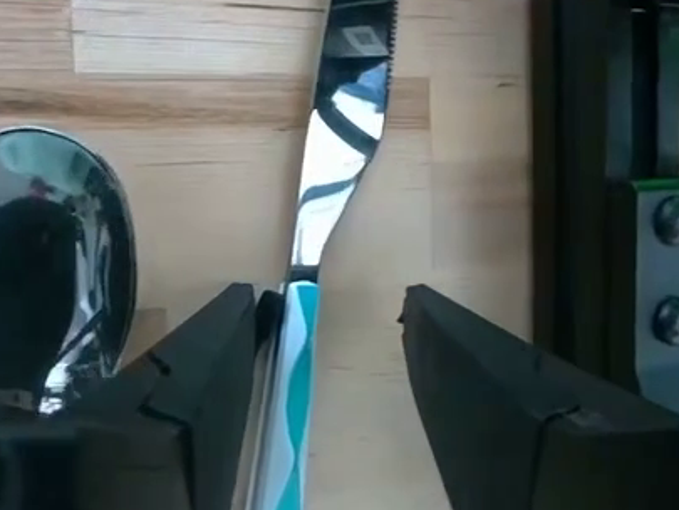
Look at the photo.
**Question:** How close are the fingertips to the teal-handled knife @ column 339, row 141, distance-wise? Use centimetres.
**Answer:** approximately 3.5 centimetres

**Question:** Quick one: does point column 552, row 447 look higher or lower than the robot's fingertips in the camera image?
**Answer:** lower

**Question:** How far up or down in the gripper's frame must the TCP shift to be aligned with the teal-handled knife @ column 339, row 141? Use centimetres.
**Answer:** 3.3 centimetres up

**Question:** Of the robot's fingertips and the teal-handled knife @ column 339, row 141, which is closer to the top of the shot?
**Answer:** the teal-handled knife @ column 339, row 141

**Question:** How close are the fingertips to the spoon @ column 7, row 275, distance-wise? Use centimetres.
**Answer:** approximately 6.1 centimetres

